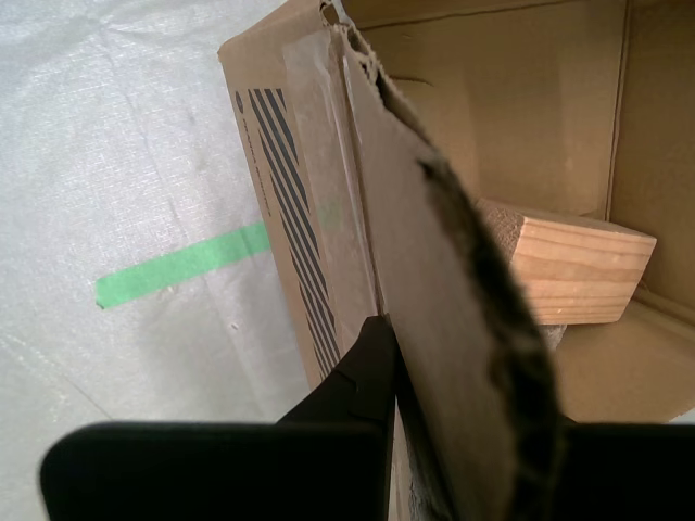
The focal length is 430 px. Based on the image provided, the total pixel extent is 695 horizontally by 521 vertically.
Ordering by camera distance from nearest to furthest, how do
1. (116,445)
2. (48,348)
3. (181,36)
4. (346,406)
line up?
(116,445), (346,406), (48,348), (181,36)

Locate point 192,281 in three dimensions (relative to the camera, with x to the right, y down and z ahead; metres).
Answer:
(-0.101, 0.010, 0.265)

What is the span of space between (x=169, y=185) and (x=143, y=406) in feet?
0.446

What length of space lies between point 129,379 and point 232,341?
63mm

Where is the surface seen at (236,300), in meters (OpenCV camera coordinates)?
(-0.076, 0.022, 0.272)

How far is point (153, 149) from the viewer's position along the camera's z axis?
0.261 metres

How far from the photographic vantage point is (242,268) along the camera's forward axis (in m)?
0.274

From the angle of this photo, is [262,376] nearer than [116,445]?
No

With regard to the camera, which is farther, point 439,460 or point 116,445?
point 439,460

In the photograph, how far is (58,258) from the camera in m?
0.245

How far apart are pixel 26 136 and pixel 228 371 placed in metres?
0.181

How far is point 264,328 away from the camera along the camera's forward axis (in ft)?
0.907

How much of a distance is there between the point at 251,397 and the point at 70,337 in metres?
0.111

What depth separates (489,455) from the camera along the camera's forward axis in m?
0.051

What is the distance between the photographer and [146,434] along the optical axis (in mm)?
34

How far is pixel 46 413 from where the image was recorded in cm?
24.1

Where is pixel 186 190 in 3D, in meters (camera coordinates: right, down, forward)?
(-0.106, -0.048, 0.266)

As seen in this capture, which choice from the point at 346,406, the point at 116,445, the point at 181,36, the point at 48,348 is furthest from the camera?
the point at 181,36

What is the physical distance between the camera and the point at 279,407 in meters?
0.278

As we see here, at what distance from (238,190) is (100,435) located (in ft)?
0.836

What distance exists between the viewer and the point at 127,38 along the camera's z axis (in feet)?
0.850

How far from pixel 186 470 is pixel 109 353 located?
0.837 feet

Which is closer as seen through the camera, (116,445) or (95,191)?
(116,445)
